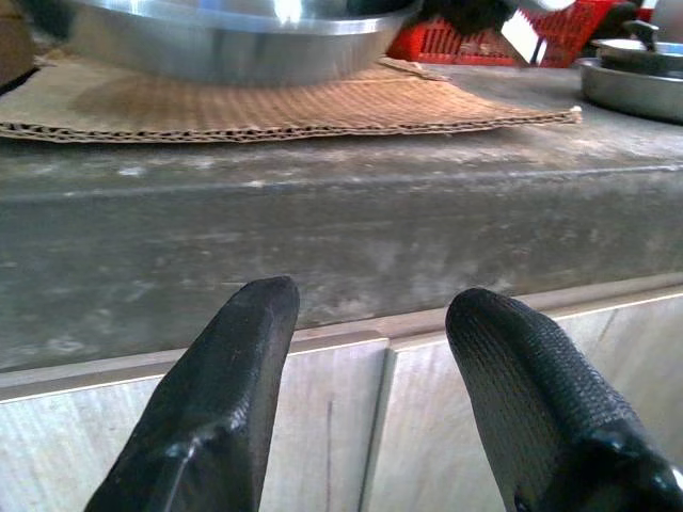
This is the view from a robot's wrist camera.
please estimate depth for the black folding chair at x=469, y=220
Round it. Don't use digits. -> not in frame
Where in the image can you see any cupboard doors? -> x=352, y=427
